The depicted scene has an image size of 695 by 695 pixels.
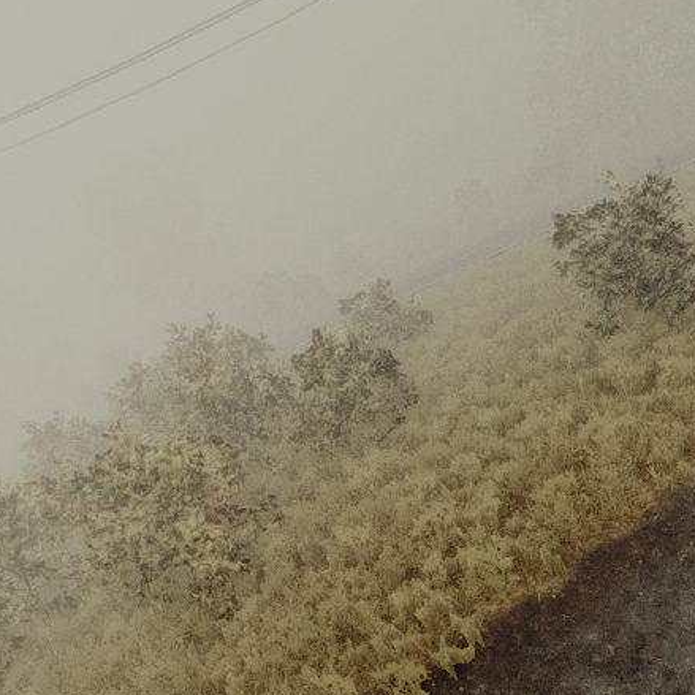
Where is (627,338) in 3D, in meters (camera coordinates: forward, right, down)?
(9.74, 5.33, -0.11)

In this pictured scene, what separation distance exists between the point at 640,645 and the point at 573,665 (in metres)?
0.62

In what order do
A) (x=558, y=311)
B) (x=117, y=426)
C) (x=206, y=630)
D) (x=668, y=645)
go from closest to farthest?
(x=668, y=645) < (x=206, y=630) < (x=117, y=426) < (x=558, y=311)

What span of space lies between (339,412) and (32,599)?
7.49 meters

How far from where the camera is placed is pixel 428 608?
550cm

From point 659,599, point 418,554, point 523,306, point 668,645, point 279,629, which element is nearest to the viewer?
point 668,645

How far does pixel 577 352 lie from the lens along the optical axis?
32.5 feet

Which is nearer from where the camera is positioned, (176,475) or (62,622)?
(176,475)

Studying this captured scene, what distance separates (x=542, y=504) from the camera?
21.1ft

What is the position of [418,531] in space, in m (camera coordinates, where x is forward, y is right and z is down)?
(6.49, 0.95, 2.47)

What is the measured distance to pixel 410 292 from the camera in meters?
24.4

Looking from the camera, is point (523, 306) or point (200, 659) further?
point (523, 306)

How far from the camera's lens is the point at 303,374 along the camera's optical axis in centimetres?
1061

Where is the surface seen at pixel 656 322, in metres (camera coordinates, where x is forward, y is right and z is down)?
(10.10, 6.06, -0.43)

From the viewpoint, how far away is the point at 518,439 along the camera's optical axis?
836 centimetres

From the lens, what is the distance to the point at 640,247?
973 centimetres

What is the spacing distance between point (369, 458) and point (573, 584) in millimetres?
4169

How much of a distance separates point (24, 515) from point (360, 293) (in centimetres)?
1044

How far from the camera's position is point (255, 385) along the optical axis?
1114cm

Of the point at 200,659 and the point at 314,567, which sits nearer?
the point at 200,659

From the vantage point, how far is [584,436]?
6993mm
